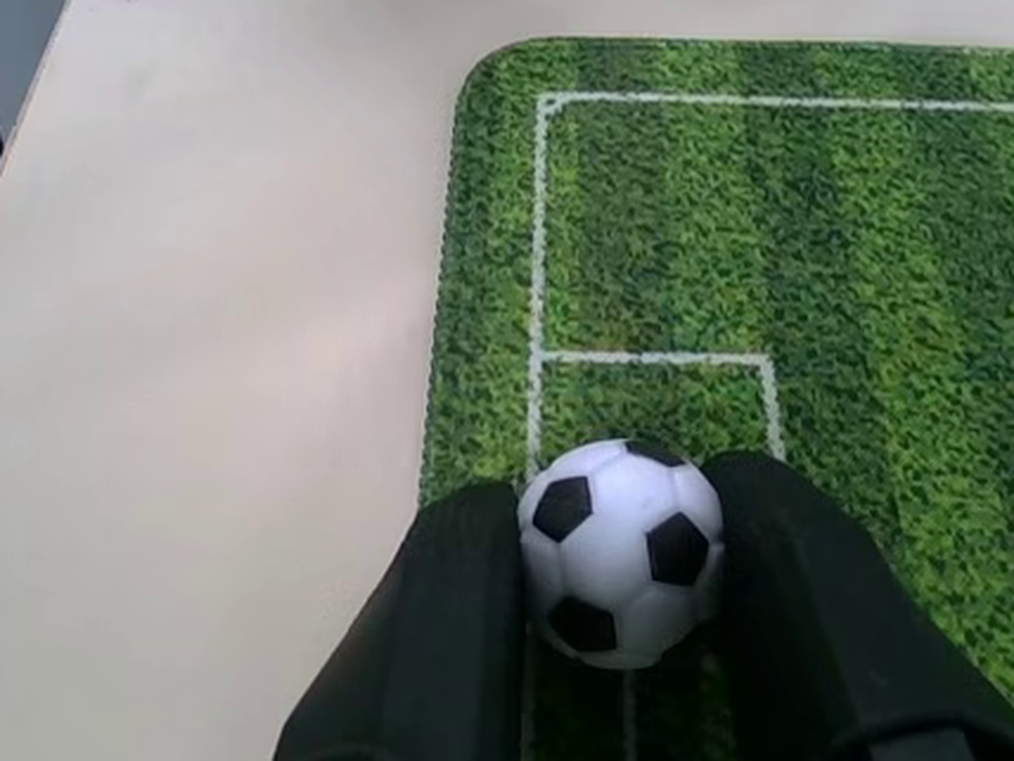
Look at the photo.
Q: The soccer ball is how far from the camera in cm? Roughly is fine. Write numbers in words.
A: Eight centimetres.
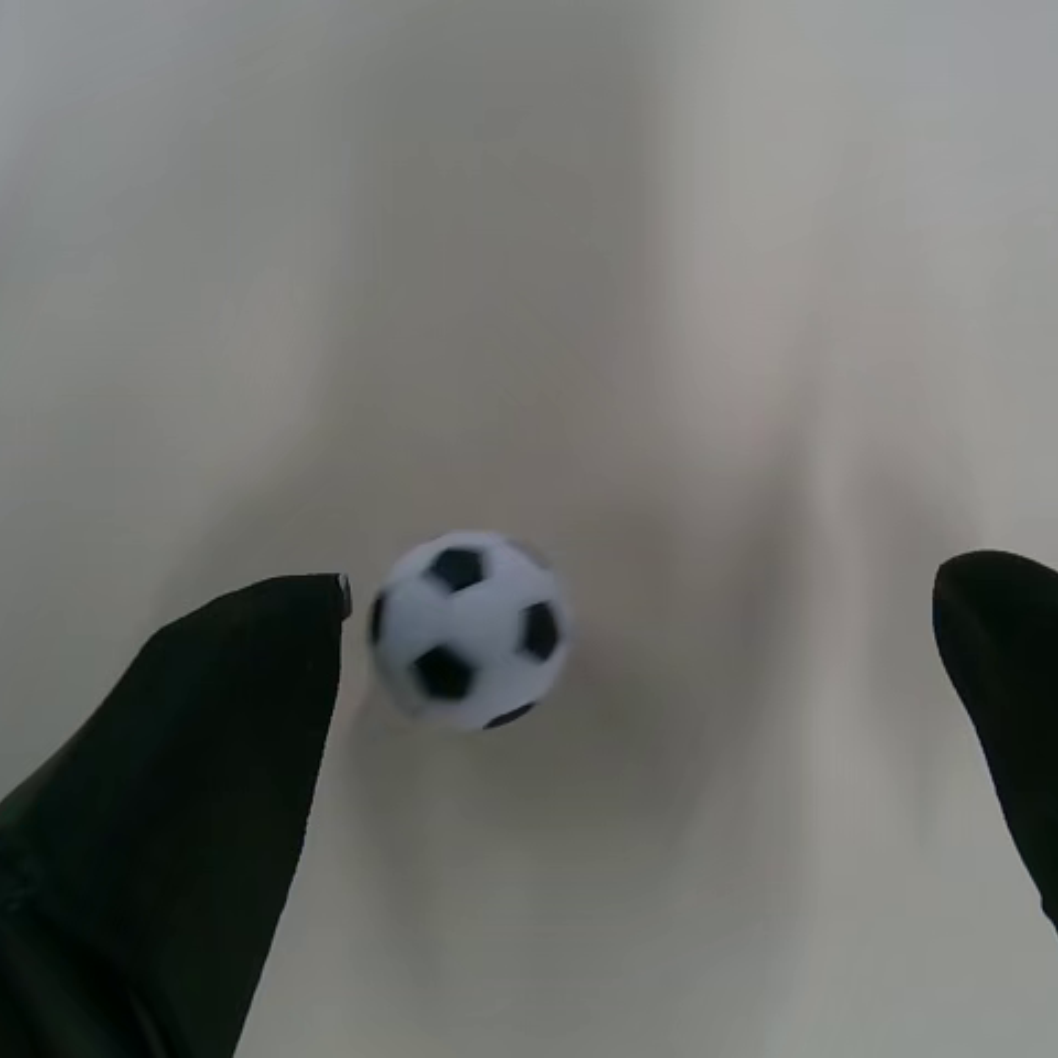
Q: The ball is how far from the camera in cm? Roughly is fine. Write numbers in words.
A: Nine centimetres.
